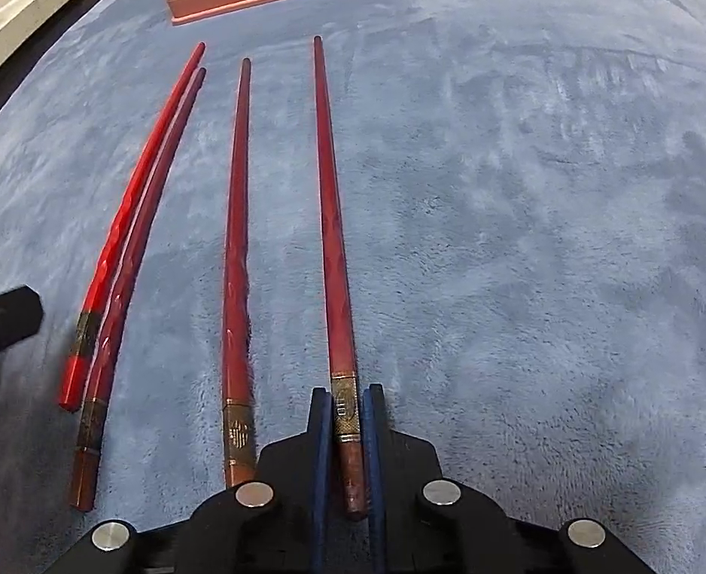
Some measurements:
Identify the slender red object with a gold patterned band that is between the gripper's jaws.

It is a chopstick.

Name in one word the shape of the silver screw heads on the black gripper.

Round

Compute the depth of the blue mat at column 611, row 234 in camera coordinates. Use centimetres. Digits only.

13.6

For the spot at pixel column 470, row 190 and the spot at pixel column 373, row 469, whose distance to the camera is larger?

spot at pixel column 470, row 190

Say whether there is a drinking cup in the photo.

No, there isn't.

How far would I have to move to get from the spot at pixel column 447, row 409 to the blue mat at column 611, row 234 in a straight line in centimetres? Digits only.

7.9

